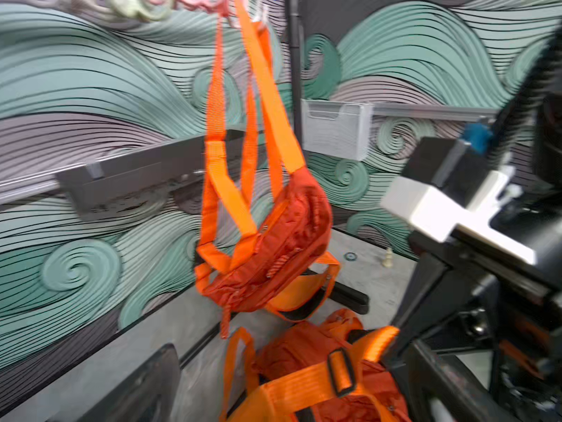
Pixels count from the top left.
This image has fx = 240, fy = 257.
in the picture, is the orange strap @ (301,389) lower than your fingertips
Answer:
yes
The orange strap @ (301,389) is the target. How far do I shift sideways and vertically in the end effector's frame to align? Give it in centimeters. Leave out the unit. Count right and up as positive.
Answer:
[0.9, -13.9]
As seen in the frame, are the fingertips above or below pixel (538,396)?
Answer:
above
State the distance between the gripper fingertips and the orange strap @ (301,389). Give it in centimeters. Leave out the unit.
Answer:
15.2
